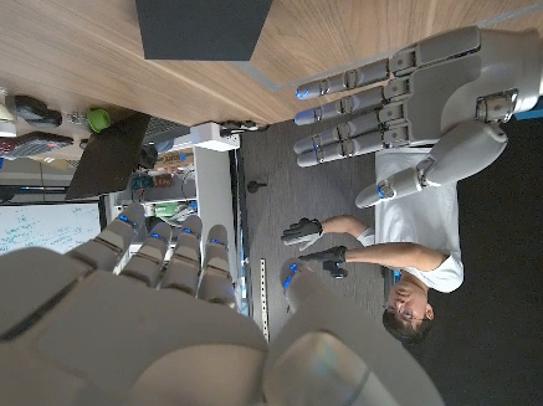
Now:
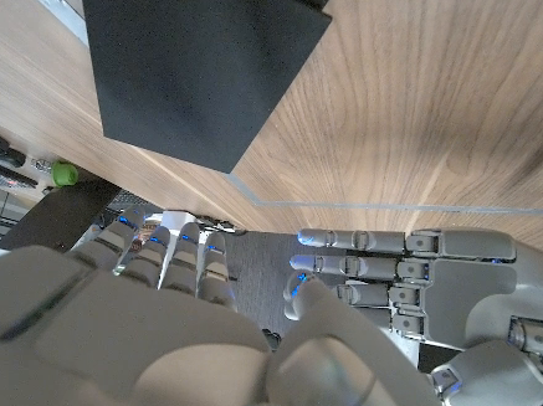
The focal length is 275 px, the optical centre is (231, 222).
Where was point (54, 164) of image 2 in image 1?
[87, 113]
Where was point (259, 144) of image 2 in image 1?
[269, 25]
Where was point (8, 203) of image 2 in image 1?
[44, 173]
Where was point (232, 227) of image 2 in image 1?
[255, 125]
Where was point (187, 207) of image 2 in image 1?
[210, 117]
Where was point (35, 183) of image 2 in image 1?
[71, 139]
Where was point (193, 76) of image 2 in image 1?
out of view
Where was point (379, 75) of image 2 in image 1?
out of view
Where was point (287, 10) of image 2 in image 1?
out of view
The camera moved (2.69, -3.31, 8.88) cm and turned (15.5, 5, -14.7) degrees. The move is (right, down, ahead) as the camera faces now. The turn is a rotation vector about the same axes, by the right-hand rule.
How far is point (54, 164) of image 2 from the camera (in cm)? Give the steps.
In image 1: (87, 113)
Lens distortion: small, but non-square pixels can throw off triangulation
Depth ≈ 57.4 cm
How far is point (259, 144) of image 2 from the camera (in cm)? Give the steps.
In image 1: (269, 25)
Lens distortion: small, but non-square pixels can throw off triangulation
Depth ≈ 30.0 cm
